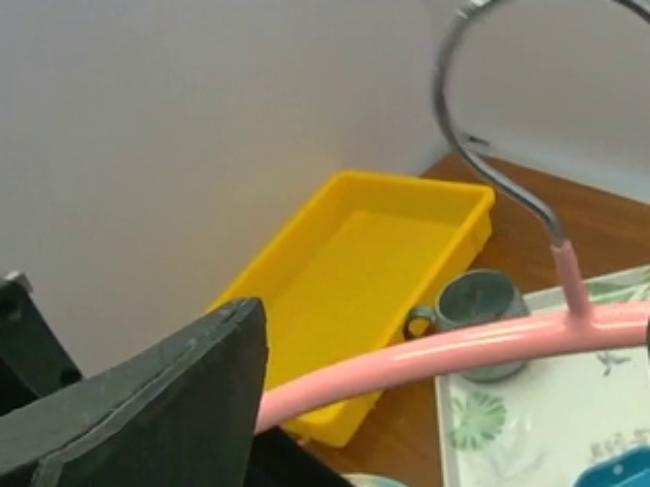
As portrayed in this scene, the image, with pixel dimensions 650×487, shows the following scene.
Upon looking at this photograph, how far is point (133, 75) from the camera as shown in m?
0.903

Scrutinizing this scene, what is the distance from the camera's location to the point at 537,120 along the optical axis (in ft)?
3.524

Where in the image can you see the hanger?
[467, 353]

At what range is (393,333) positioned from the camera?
0.837 m

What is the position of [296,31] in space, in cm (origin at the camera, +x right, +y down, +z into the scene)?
(-3.4, -26.0, 101.0)

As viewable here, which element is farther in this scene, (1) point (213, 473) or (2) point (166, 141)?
(2) point (166, 141)

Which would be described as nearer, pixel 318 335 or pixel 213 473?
pixel 213 473

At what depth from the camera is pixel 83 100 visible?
882 millimetres

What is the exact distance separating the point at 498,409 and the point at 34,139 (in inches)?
21.06

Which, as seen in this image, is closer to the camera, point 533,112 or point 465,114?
point 533,112

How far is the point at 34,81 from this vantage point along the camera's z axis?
0.847 metres

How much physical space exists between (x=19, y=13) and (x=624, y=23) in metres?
0.622

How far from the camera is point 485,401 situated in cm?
79.6

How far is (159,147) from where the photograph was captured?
95.1 centimetres

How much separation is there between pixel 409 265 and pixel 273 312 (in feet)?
0.579

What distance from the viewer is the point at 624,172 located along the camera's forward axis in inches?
38.98

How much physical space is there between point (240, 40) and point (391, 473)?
20.41 inches

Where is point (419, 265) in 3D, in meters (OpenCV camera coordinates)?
(0.118, 0.027, 0.998)
